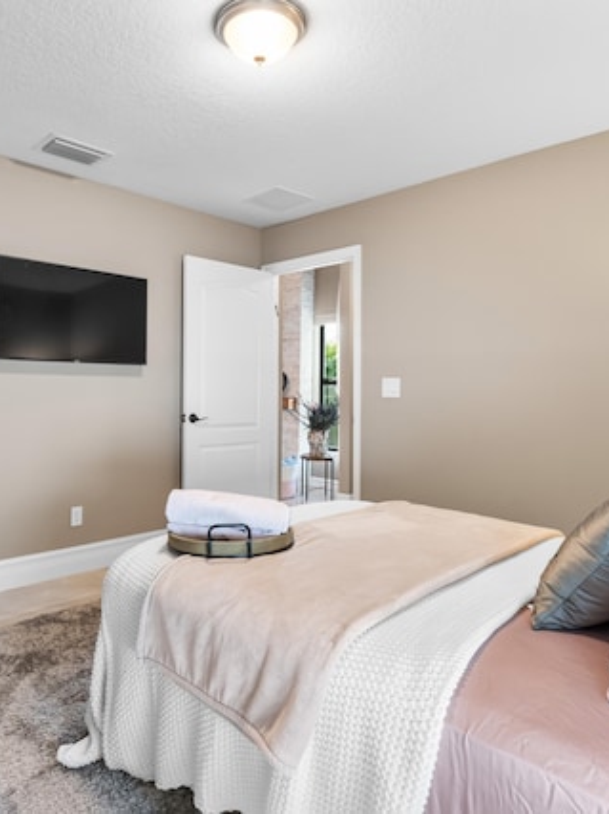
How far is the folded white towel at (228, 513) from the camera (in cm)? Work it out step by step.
Edges: (165, 509), (291, 521)
Actual size: about 38.2 cm
Size in pixels = sqrt((291 - 165)^2 + (521 - 509)^2) = 127 px
Focal length: about 590 px
Distance = focal length * actual size / size in pixels = 590 * 38.2 / 127 = 177.5 cm
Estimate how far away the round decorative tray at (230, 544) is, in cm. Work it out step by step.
Edges: (167, 546), (293, 543)
Actual size: about 36.1 cm
Size in pixels = sqrt((293 - 167)^2 + (546 - 543)^2) = 126 px
Distance = focal length * actual size / size in pixels = 590 * 36.1 / 126 = 169.0 cm
